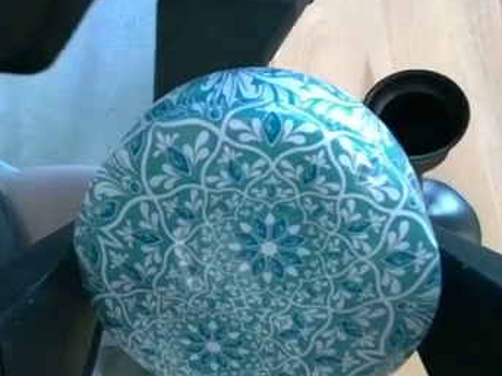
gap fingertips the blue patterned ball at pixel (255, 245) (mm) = 32
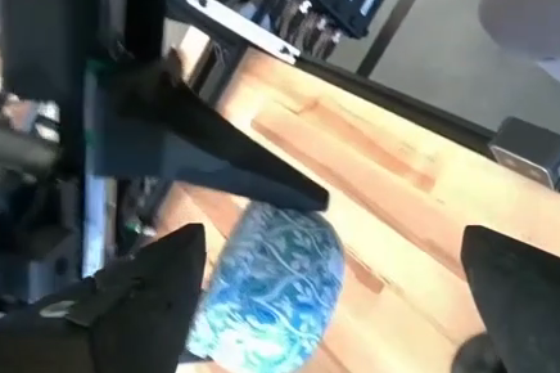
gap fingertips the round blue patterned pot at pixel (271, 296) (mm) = 28
